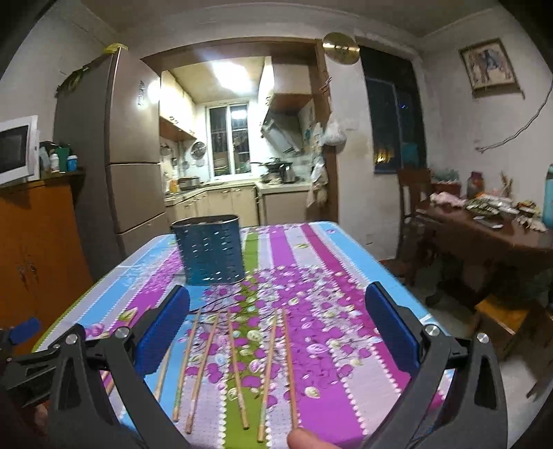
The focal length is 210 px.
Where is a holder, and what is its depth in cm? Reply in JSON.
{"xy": [211, 252], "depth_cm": 42.9}
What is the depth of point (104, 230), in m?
0.827
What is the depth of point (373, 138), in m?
1.607
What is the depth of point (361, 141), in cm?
155.3
